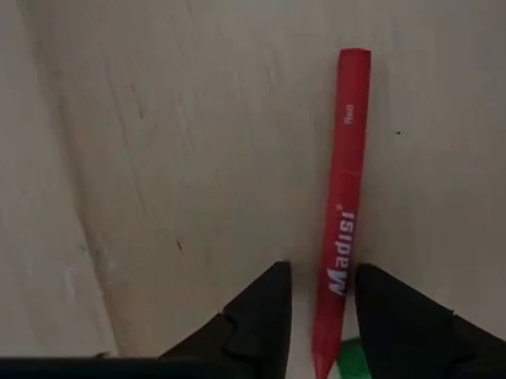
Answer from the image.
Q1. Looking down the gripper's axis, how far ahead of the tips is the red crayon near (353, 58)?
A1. 0.8 cm forward.

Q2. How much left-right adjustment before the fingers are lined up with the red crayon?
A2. Probably 0.4 cm right.

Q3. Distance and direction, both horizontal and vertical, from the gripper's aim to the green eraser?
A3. Translate 0.7 cm right and 2.5 cm down.

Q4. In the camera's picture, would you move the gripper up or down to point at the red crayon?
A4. I'd say up.

